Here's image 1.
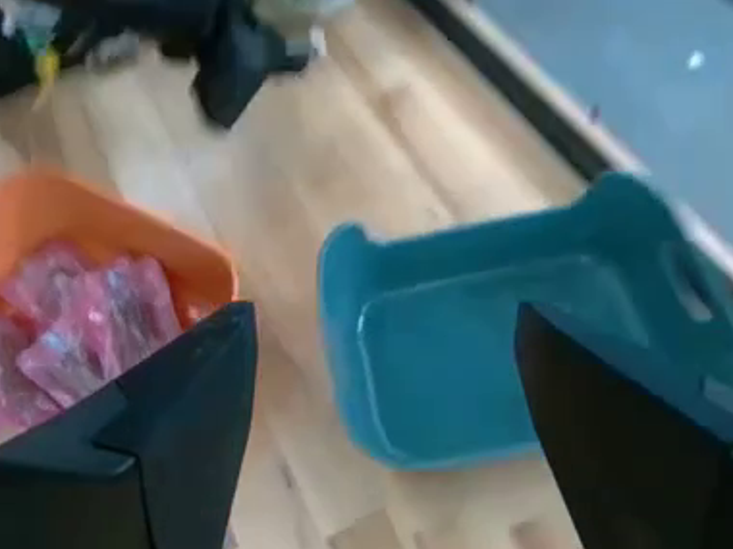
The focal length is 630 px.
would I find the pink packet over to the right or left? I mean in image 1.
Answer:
left
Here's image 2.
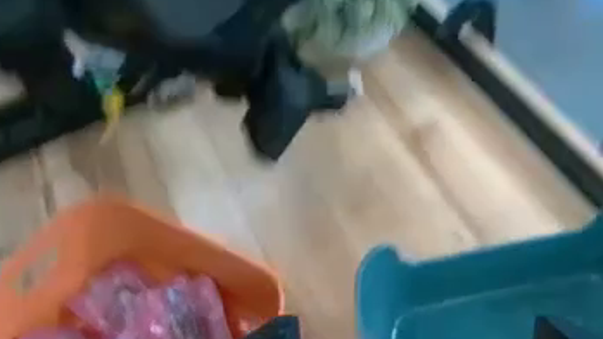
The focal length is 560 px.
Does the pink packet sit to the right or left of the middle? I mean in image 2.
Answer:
left
